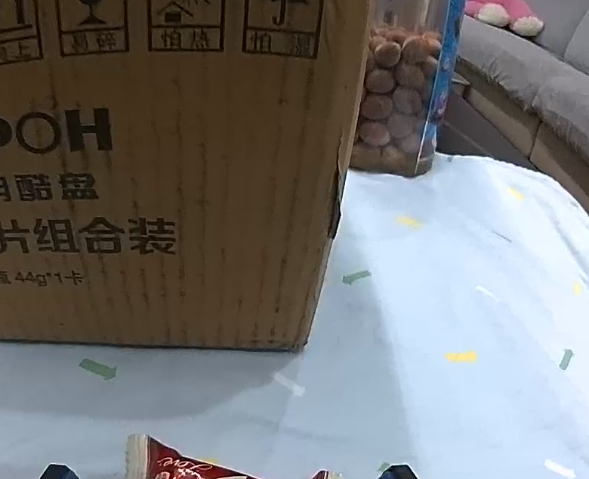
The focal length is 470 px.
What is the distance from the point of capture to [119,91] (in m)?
0.104

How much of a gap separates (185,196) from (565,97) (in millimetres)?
1146

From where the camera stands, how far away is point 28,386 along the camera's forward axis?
0.140 meters

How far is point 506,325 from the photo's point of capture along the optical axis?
202 mm

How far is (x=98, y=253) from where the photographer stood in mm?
133

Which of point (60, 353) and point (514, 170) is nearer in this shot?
point (60, 353)

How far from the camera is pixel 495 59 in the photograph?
1.284 meters

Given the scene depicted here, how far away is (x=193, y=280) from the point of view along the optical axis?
14.3cm

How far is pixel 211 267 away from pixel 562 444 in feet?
0.493

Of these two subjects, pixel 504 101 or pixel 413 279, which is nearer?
pixel 413 279

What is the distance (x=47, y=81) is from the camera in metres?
0.099

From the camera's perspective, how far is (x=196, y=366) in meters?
0.160

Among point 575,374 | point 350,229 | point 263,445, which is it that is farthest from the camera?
point 350,229

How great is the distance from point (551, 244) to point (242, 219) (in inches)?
9.03

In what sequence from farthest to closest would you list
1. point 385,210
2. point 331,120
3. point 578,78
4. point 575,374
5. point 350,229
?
point 578,78
point 385,210
point 350,229
point 575,374
point 331,120

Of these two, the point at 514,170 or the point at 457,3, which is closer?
the point at 457,3

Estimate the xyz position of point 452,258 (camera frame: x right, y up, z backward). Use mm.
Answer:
(84, -7, -239)

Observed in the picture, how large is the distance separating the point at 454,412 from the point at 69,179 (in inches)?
5.94

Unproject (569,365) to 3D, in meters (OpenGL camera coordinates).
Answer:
(0.132, -0.051, -0.187)

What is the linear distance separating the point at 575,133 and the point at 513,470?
3.378 ft

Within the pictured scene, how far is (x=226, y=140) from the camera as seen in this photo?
11.6 centimetres

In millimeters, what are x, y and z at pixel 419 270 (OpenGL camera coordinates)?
(62, -14, -225)

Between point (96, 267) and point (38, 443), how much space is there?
6.2 cm
